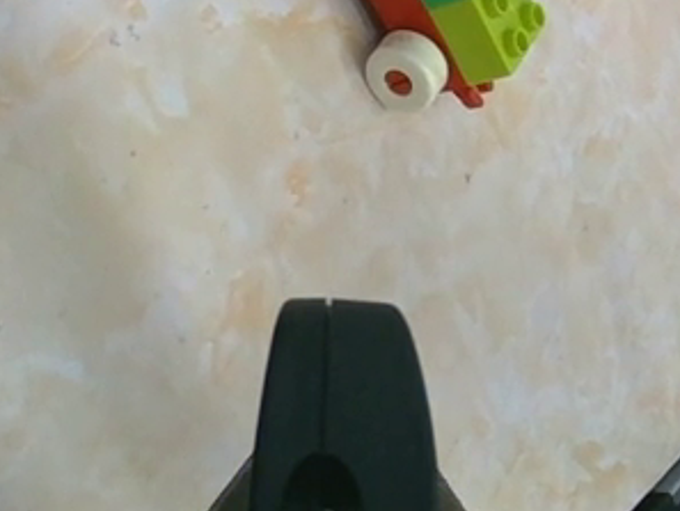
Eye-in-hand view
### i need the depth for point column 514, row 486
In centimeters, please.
40.9

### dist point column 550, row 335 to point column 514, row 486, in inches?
2.8

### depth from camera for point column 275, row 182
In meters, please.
0.325

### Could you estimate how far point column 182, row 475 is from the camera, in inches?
11.3

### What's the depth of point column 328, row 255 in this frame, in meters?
0.340

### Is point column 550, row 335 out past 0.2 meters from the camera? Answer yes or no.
Yes

